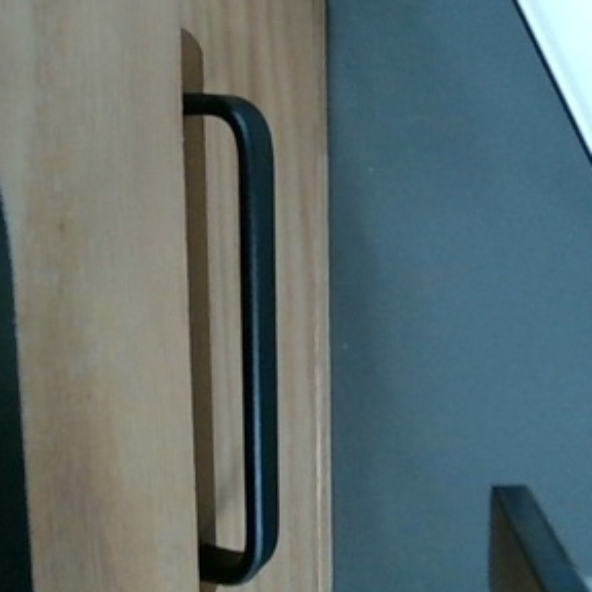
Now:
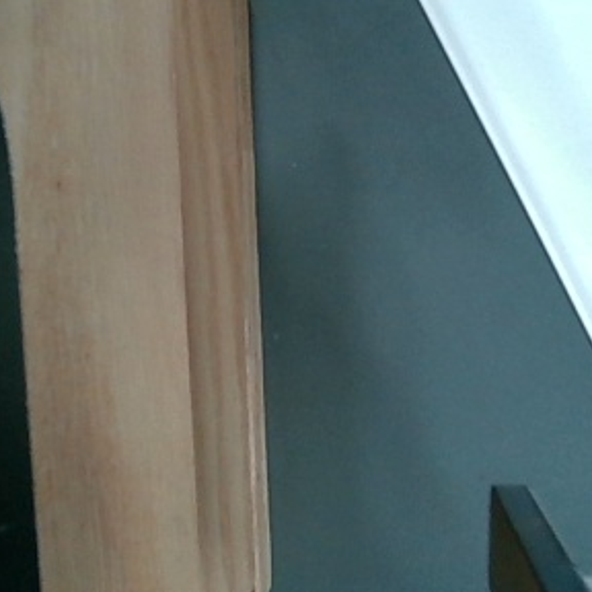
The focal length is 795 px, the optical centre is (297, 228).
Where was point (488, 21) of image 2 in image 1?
[591, 26]
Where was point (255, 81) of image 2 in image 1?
[333, 80]
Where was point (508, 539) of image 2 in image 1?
on the gripper
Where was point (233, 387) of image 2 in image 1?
[303, 400]
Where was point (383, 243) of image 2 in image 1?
[465, 255]
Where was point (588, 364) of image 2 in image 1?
out of view
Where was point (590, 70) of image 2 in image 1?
out of view
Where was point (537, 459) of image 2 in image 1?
out of view
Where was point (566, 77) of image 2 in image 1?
out of view
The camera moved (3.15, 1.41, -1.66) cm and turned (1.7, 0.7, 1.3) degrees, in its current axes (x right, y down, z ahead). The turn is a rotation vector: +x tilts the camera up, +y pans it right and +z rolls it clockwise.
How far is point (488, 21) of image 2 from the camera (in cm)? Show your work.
Match in image 1: (591, 26)
Lens distortion: small
With the camera's turn undone = (591, 26) rotated by (-1.7, -0.7, -1.3) degrees = (574, 45)
Parallax in x = 574 − 488 = 86 px
Pixels from centre = 574 − 297 = 277 px
Depth = (focal length × move right − pixels from centre × move ahead) / parallax = (795 × 3.15 − 277 × (-1.66)) / 86 = (2504.25 − (-459.82)) / 86 = 2964.07 / 86 = 34.5 cm
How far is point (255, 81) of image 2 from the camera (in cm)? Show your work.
Match in image 1: (333, 80)
Lens distortion: small
With the camera's turn undone = (333, 80) rotated by (-1.7, -0.7, -1.3) degrees = (320, 104)
Parallax in x = 320 − 255 = 65 px
Pixels from centre = 320 − 297 = 23 px
Depth = (focal length × move right − pixels from centre × move ahead) / parallax = (795 × 3.15 − 23 × (-1.66)) / 65 = (2504.25 − (-38.18)) / 65 = 2542.43 / 65 = 39.1 cm
